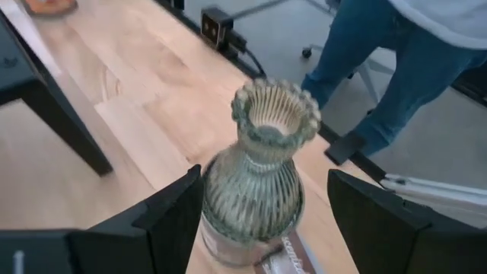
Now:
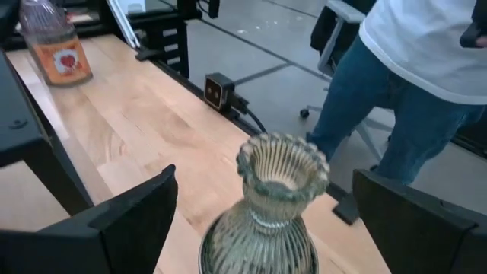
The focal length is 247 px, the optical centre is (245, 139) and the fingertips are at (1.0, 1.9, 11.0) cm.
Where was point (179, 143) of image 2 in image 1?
[176, 83]
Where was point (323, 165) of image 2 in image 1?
[315, 113]
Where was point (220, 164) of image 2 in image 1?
[216, 105]
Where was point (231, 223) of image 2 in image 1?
[227, 163]
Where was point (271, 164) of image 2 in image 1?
[265, 110]
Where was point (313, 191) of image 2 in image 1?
[303, 137]
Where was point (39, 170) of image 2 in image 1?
[38, 110]
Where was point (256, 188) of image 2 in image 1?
[249, 133]
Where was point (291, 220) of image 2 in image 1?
[281, 162]
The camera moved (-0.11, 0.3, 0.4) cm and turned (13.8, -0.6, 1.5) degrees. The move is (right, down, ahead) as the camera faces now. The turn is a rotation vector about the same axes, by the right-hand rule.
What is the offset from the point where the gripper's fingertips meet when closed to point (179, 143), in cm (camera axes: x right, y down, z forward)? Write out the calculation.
Same point in image 1: (176, 83)
Lens distortion: small
With the camera's turn undone = (176, 83) rotated by (-13.8, 0.6, -1.5) degrees = (180, 145)
Shift in y = 145 − 143 = 2 px, too small to triangulate
Depth ≈ 35.3 cm
Right of the camera = (x − centre x) × depth ÷ focal length = (179 − 245) × 35.3 ÷ 247 = -9.4 cm
Down from the camera = (y − centre y) × depth ÷ focal length = (143 − 139) × 35.3 ÷ 247 = 0.6 cm
From the fingertips = (right, down, depth) − fingertips = (-9.4, 0.6, 35.3) − (1.0, 1.9, 11.0) = (-10.4, -1.3, 24.3) cm
Is that point where the fingertips would close? no
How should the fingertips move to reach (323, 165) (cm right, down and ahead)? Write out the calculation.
Same point in image 1: (315, 113)
Lens distortion: small
With the camera's turn undone = (315, 113) rotated by (-13.8, 0.6, -1.5) degrees = (318, 171)
Shift in y = 171 − 165 = 6 px, too small to triangulate
Depth ≈ 10.0 cm
Right of the camera = (x − centre x) × depth ÷ focal length = (323 − 245) × 10.0 ÷ 247 = 3.2 cm
Down from the camera = (y − centre y) × depth ÷ focal length = (165 − 139) × 10.0 ÷ 247 = 1.1 cm
From the fingertips = (right, down, depth) − fingertips = (3.2, 1.1, 10.0) − (1.0, 1.9, 11.0) = (2.2, -0.8, -1.0) cm
Is that point where the fingertips would close? maybe
